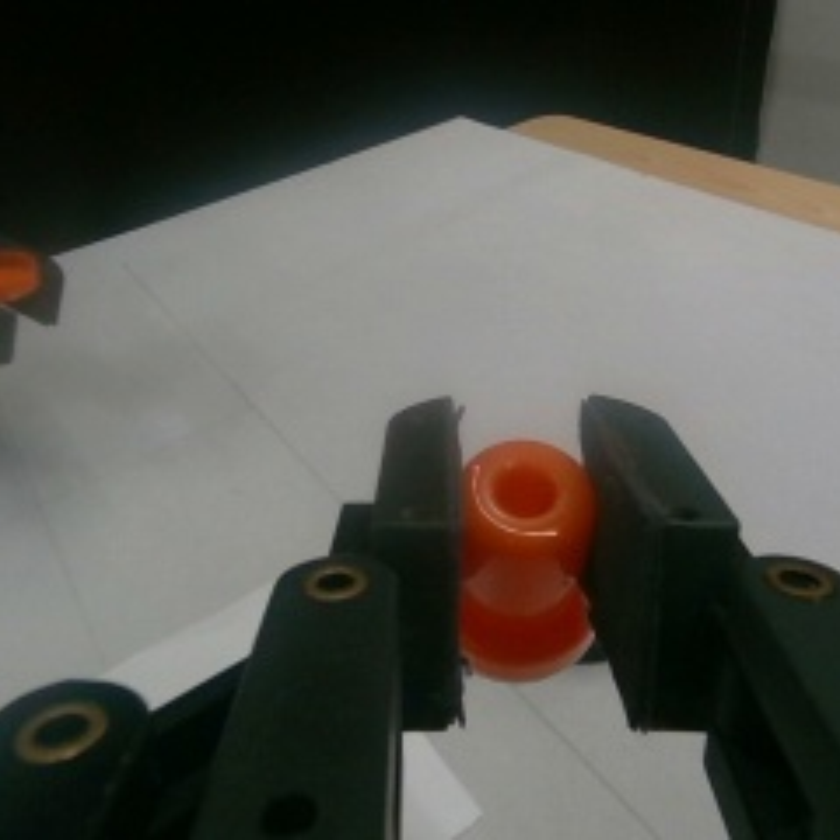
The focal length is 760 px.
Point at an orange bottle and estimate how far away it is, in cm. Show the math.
Position in the image: (530, 495)
Endpoints: (523, 681), (530, 443)
Size in the image = sqrt((530 - 523)^2 + (681 - 443)^2) = 238 px
Real size: about 3.0 cm
Distance from the camera = focal length * real size / size in the image = 760 * 3.0 / 238 = 9.6 cm
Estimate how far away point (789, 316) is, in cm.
34.2
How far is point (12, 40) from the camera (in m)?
0.539
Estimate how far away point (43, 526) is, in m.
0.289
